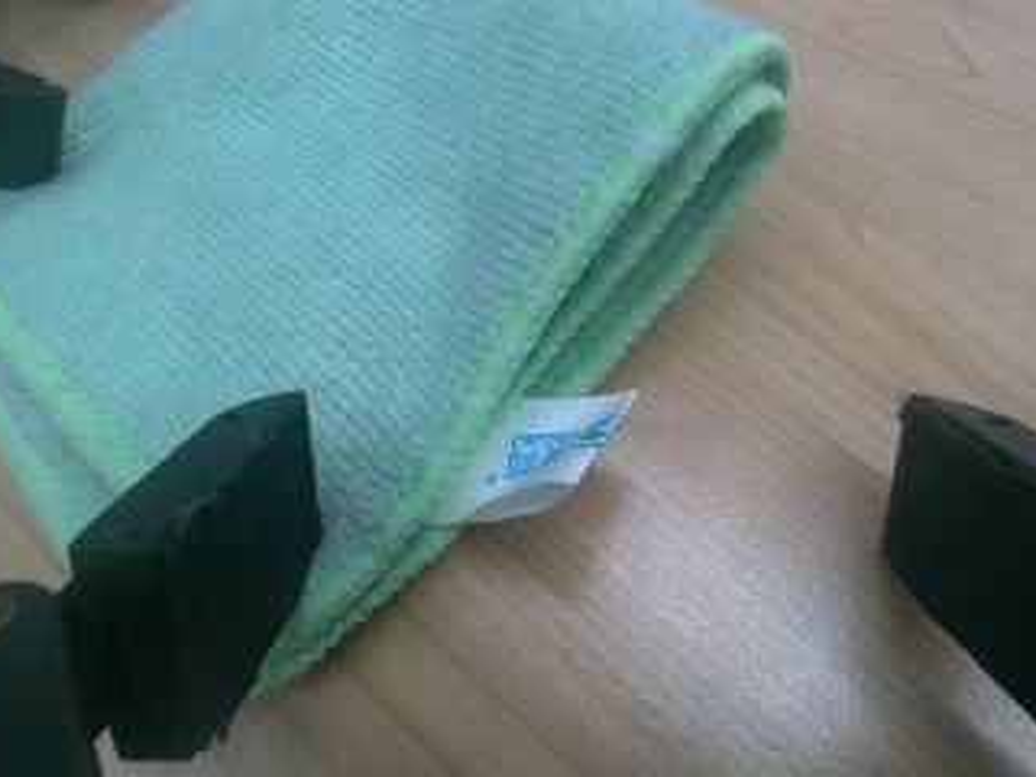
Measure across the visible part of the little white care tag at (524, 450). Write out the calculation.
Actual size ≈ 1.2 cm
Endpoints: (496, 430), (575, 487)
Size in pixels = sqrt((575 - 496)^2 + (487 - 430)^2) = 97 px
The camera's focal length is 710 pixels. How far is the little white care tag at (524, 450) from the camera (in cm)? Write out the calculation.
Distance from the camera = focal length * actual size / size in pixels = 710 * 1.2 / 97 = 8.8 cm
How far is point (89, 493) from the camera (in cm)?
9.5
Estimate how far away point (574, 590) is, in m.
0.102
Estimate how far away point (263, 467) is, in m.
0.073
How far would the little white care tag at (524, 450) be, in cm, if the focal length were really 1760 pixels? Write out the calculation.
Distance from the camera = focal length * actual size / size in pixels = 1760 * 1.2 / 97 = 21.8 cm
